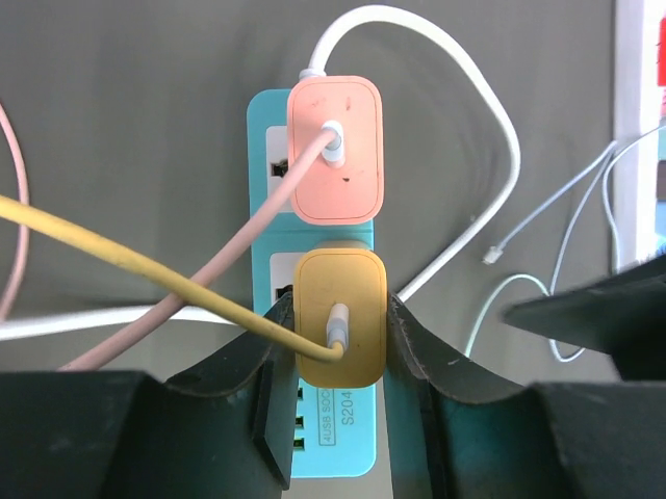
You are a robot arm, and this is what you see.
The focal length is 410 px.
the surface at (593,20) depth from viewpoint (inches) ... 14.2
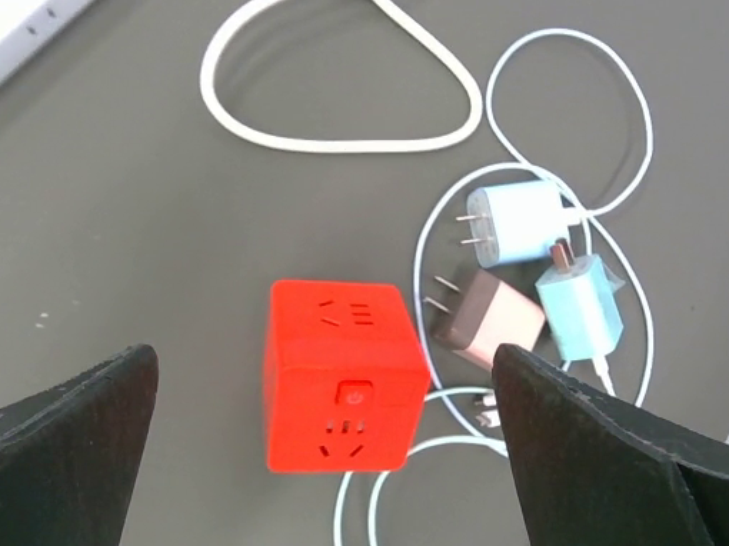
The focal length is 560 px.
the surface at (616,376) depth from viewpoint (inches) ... 12.9
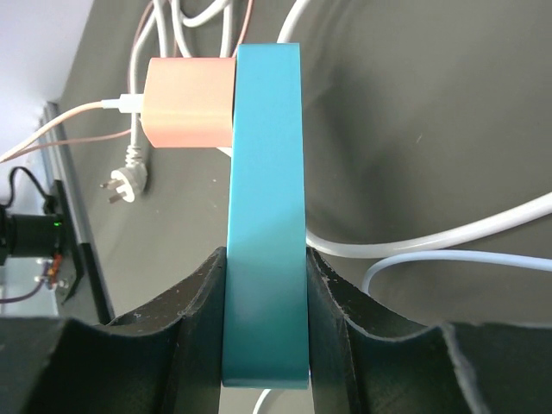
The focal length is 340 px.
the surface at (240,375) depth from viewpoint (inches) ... 4.4
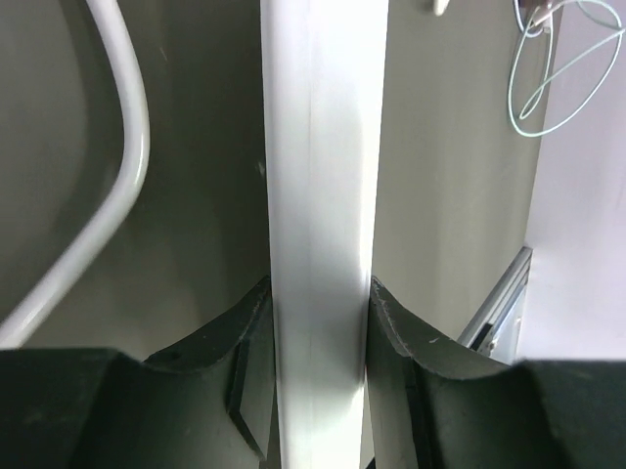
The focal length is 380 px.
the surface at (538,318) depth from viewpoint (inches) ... 29.2
